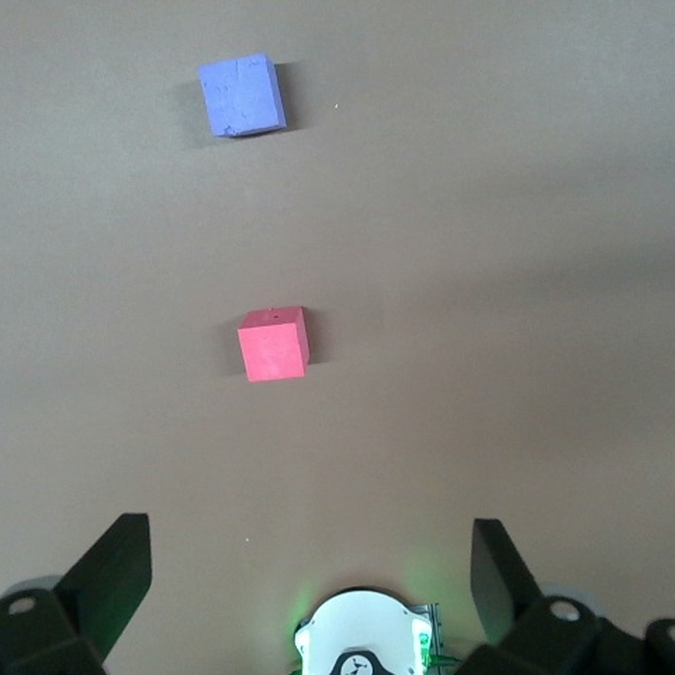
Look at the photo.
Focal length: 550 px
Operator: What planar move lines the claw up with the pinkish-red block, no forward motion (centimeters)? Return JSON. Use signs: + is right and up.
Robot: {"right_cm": -6.5, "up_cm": 3.8}
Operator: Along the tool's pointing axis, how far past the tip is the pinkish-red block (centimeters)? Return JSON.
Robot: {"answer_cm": 39.1}
